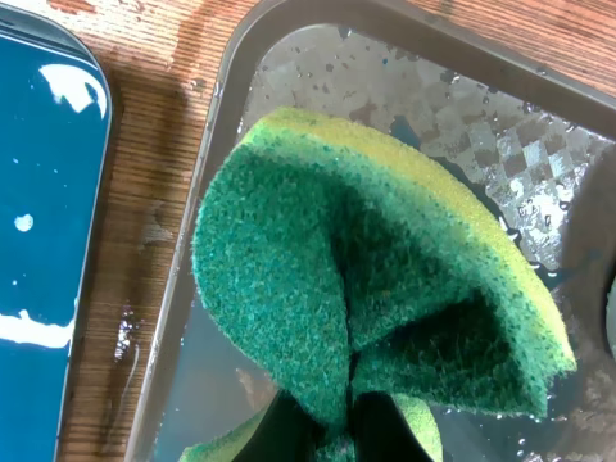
What depth does the camera see the spot at pixel 611,69 at? Measure in inches.
8.0 in
What depth does the camera see the spot at pixel 534,42 at? Measure in inches.
7.6 in
What depth does the camera see the spot at pixel 416,148 at? Measure in inches.
7.8 in
What depth does the camera see the spot at pixel 555,66 at? Measure in inches.
7.8 in
What depth does the camera see the spot at pixel 506,27 at? Measure in inches.
7.5 in
What depth does the camera see the spot at pixel 519,58 at? Measure in inches.
7.3 in
